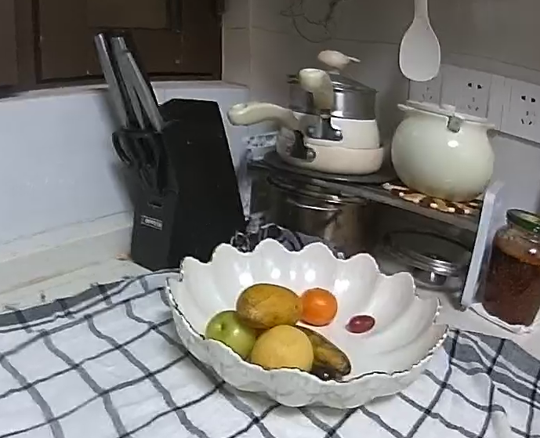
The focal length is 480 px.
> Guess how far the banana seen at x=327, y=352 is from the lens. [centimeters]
It's about 43.6cm away.
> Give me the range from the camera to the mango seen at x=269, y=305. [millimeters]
That's 427mm.
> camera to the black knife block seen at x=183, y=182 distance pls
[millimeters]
About 615mm.
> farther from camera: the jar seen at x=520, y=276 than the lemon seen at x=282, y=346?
yes
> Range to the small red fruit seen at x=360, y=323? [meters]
Estimated at 0.530m.
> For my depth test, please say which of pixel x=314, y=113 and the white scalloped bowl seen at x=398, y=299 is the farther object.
It would be pixel x=314, y=113.
